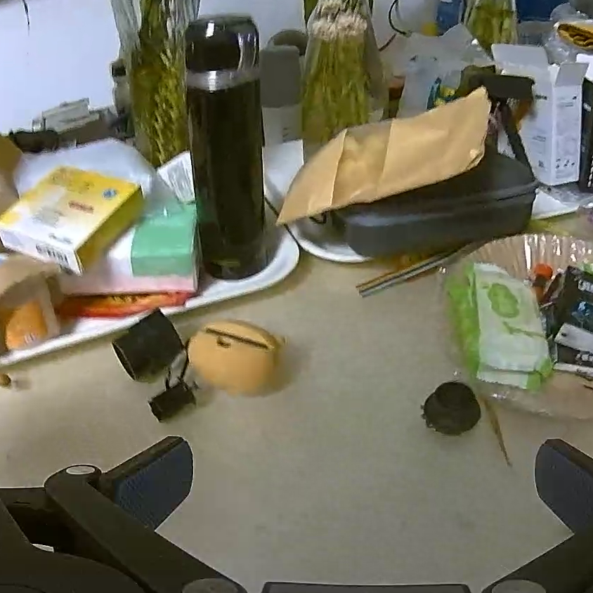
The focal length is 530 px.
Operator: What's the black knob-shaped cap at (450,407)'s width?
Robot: Around 3.9 cm.
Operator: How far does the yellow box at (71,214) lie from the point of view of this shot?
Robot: Around 39.9 cm.
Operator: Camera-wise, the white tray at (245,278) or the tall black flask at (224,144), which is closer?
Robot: The tall black flask.
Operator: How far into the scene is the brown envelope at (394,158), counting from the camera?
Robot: Around 45.4 cm.
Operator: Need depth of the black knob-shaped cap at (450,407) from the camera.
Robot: Around 35.8 cm.
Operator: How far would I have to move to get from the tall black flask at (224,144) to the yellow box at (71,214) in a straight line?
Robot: Around 14.9 cm.
